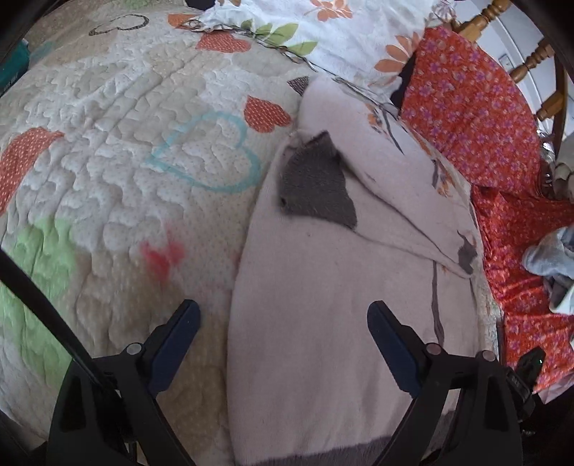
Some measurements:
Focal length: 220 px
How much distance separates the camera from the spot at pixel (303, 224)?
17.0 centimeters
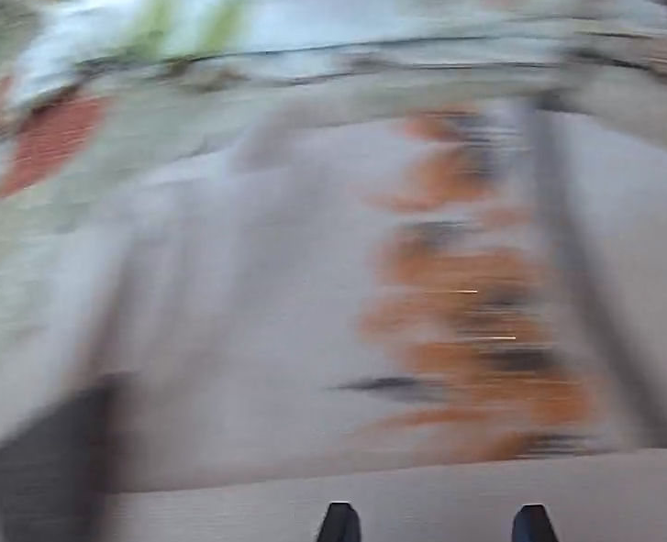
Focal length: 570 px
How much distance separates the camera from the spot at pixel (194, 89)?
30.8 centimeters
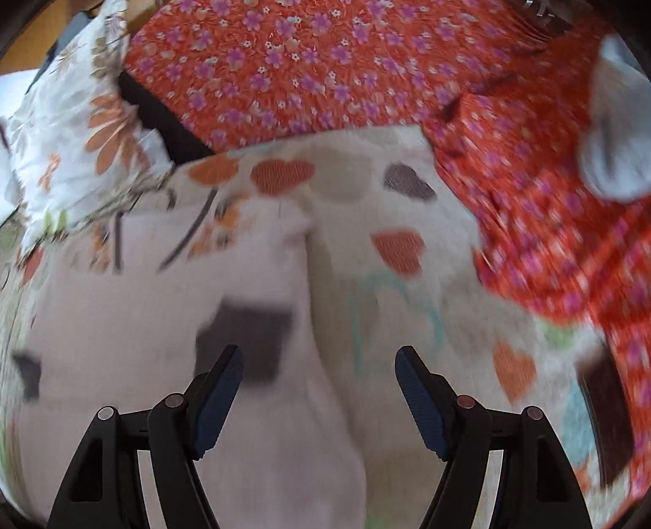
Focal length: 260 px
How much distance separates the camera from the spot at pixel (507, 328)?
20.3 centimeters
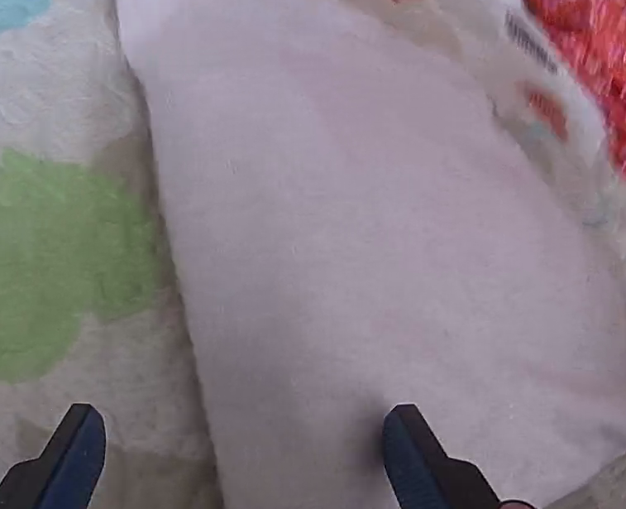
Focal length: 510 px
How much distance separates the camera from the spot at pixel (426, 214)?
18.8 centimeters
